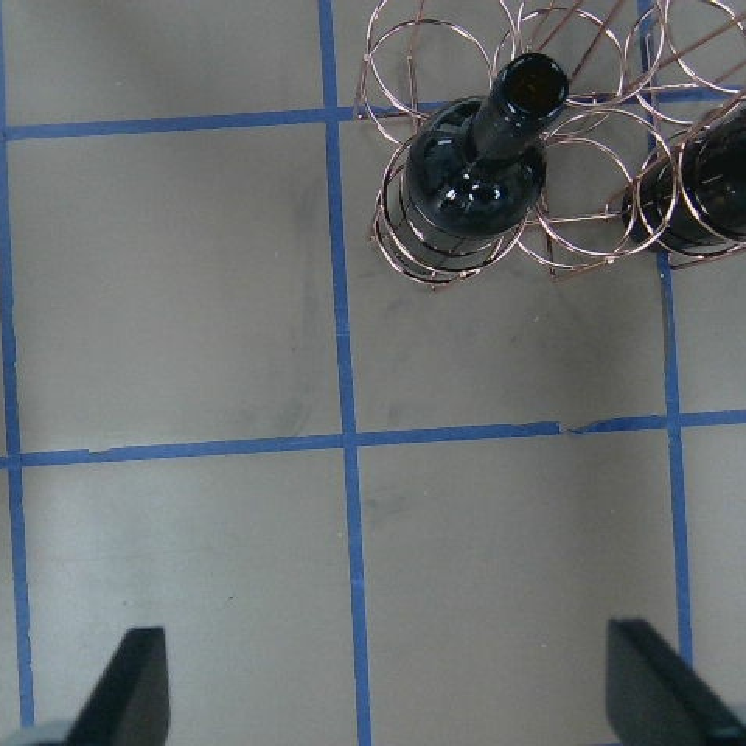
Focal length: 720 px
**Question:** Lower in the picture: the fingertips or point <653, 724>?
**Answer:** point <653, 724>

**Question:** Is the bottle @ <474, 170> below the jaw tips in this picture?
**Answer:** no

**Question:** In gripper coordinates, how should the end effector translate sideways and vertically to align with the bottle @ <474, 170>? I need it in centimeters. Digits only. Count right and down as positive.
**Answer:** 5.7, -13.8

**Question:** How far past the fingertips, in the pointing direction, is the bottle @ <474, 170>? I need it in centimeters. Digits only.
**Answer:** 19.6

